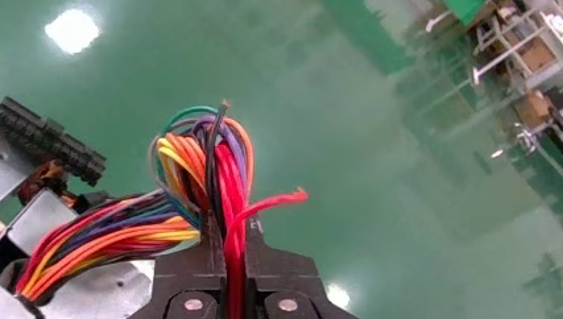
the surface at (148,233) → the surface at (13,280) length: 52 mm.
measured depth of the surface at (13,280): 195 mm.
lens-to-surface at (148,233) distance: 204 mm.
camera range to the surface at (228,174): 148 mm.
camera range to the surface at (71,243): 197 mm.
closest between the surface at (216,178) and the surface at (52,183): The surface at (216,178).
